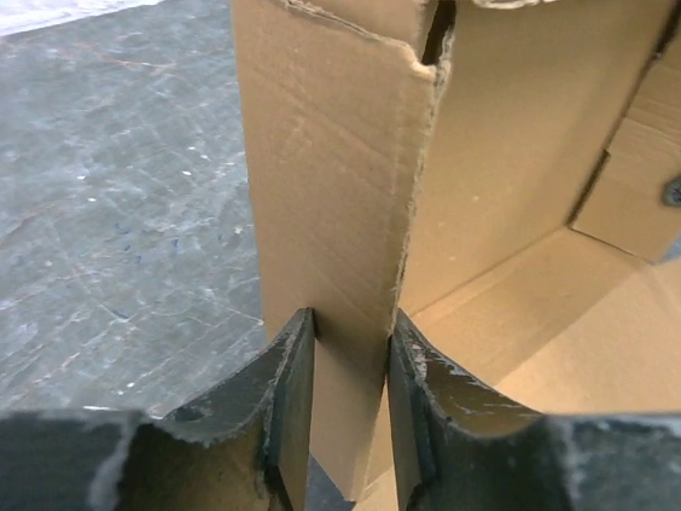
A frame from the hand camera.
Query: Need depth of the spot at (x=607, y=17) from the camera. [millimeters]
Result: It's about 207 mm away.
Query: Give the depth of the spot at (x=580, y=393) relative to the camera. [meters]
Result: Around 0.262 m.
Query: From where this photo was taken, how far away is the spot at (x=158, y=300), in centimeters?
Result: Around 32.5 cm.
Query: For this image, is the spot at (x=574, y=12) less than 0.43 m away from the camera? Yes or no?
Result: yes
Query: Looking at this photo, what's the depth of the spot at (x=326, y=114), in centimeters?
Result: 10.6 cm, roughly.
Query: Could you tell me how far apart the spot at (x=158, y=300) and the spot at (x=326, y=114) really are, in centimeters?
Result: Straight line: 25.8 cm.
